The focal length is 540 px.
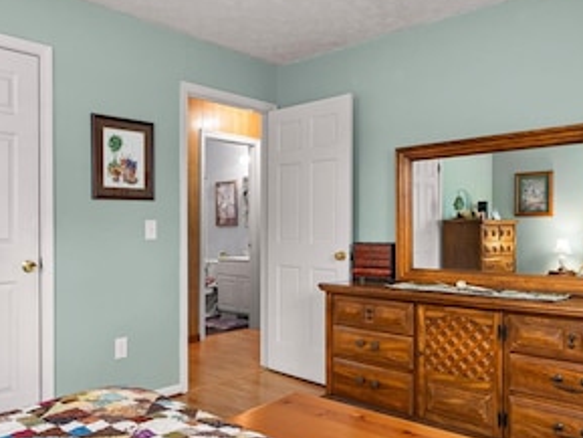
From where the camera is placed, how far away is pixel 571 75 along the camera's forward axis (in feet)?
9.81

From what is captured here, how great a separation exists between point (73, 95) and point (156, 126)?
1.87 feet

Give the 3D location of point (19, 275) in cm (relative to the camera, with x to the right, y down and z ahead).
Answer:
(-151, 32, 294)

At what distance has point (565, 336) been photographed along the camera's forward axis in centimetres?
248

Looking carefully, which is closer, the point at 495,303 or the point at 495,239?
the point at 495,303

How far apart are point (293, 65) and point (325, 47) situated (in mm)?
433

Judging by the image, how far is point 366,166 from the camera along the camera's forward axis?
393 cm

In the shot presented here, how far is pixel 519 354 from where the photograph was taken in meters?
2.62

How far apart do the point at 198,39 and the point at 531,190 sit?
2.43 meters

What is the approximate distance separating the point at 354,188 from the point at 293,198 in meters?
0.50

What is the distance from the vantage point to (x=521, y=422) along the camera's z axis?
259 cm

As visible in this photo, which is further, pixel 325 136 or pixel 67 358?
pixel 325 136

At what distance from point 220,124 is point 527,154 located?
11.4 feet

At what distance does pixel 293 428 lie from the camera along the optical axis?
1.83 meters

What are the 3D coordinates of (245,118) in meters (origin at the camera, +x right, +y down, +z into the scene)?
(-0.53, -1.12, 6.10)

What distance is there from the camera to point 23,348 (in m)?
2.93

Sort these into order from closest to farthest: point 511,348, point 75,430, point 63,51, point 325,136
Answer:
point 75,430 → point 511,348 → point 63,51 → point 325,136

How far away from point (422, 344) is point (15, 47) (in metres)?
2.77

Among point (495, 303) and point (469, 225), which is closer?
point (495, 303)

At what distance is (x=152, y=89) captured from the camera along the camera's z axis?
3.57m

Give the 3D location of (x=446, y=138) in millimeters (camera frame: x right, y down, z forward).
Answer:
(996, -512, 3499)

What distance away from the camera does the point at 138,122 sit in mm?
3475

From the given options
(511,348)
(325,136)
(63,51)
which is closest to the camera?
(511,348)
